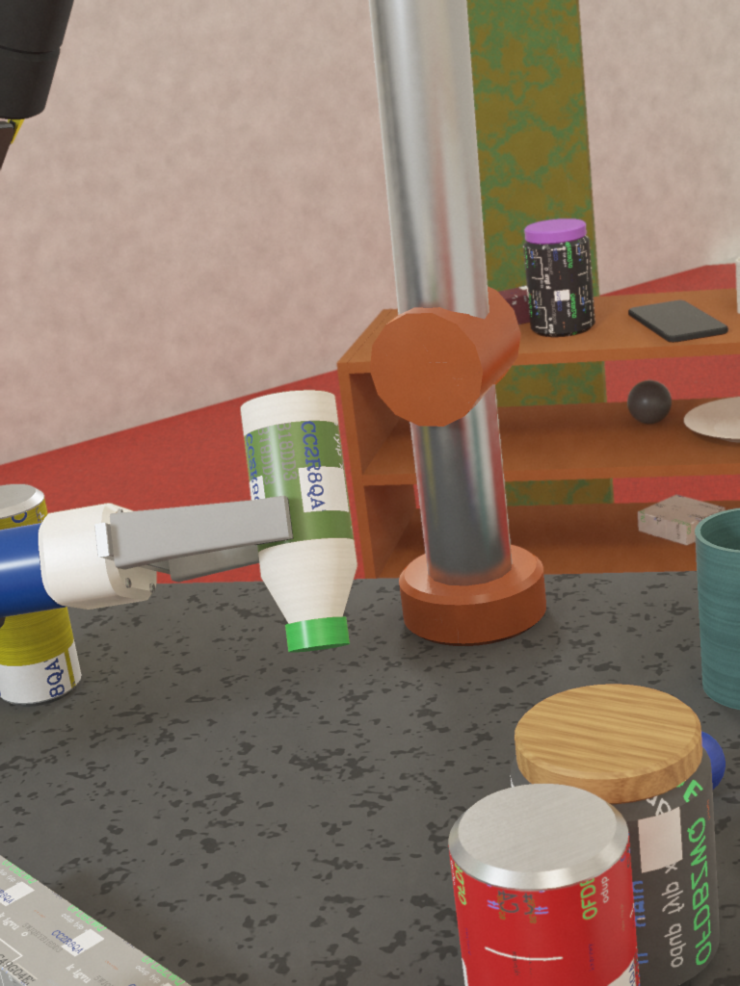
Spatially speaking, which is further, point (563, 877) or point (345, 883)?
point (345, 883)

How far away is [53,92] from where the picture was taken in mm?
3880

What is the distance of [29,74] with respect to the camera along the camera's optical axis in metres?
0.975

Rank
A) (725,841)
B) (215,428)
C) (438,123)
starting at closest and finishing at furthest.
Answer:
(725,841)
(438,123)
(215,428)

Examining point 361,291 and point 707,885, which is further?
point 361,291

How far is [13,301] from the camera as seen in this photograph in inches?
155.75

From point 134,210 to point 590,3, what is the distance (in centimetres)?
160.1

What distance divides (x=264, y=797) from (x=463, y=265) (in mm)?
330

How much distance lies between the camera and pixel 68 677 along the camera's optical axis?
979mm

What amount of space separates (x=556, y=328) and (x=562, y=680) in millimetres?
948

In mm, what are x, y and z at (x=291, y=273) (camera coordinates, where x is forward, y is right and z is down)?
(4357, -222, -620)

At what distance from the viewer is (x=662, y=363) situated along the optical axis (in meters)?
4.176

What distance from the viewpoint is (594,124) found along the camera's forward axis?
478.4 cm

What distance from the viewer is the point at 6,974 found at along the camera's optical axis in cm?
66.2

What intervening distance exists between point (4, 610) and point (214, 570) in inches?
4.24

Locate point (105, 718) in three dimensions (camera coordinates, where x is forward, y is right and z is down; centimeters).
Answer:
(94.9, -16.3, 13.9)

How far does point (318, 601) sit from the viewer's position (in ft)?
2.415
